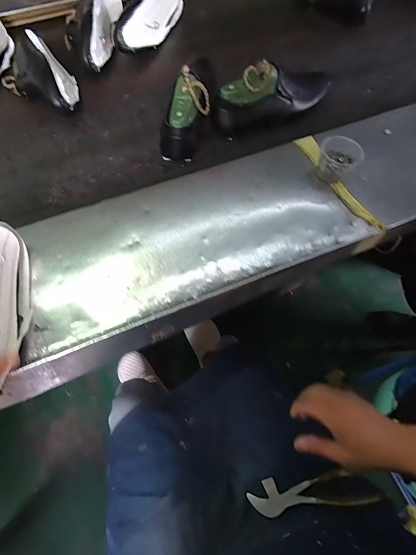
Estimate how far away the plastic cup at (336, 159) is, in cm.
47.9
